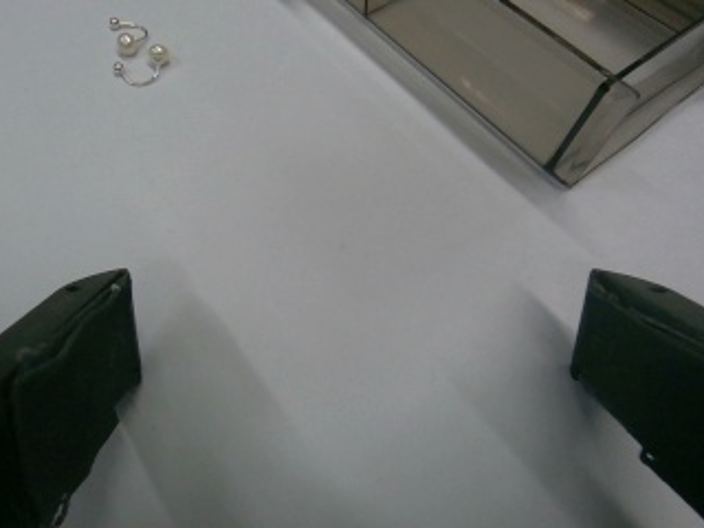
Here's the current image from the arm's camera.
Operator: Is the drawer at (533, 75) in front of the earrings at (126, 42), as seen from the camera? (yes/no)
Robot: Yes
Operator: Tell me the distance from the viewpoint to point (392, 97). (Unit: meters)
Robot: Around 0.133 meters
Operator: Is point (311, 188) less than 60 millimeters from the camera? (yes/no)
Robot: No
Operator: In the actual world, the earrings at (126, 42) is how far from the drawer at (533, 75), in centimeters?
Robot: Around 11.1 centimeters
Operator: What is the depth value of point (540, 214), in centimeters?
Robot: Around 11.9 centimeters
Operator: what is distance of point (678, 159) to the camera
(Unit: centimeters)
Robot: Around 12.9 centimeters
